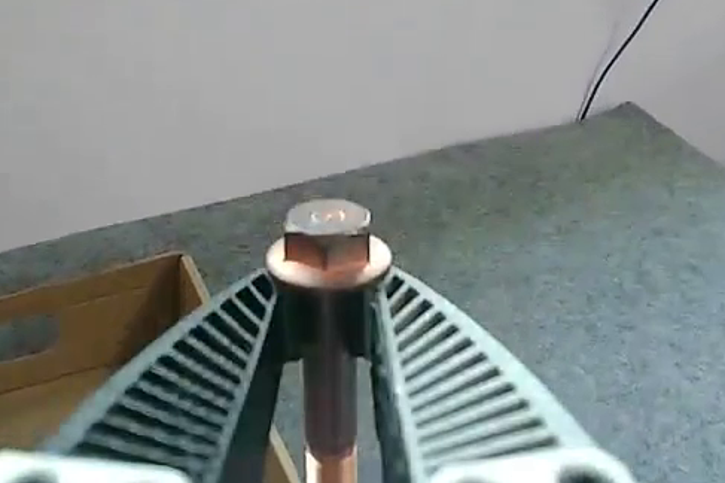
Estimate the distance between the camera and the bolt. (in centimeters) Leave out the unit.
11.2
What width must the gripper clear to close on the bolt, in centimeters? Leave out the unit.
1.5
